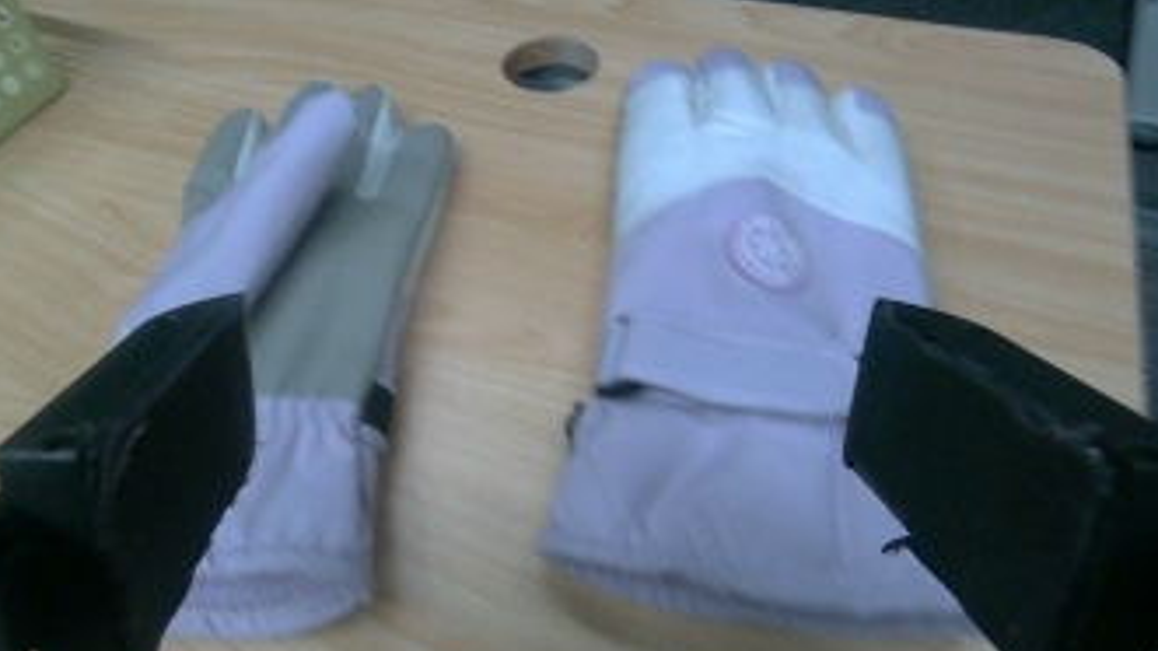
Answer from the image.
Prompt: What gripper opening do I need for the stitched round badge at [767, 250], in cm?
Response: 2.5 centimeters

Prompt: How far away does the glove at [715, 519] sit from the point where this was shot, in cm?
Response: It's about 19.8 centimeters away.

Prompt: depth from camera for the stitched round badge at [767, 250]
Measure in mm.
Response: I'd say 247 millimeters.

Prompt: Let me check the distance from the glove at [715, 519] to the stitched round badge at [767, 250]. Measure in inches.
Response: Estimated: 3.7 inches.

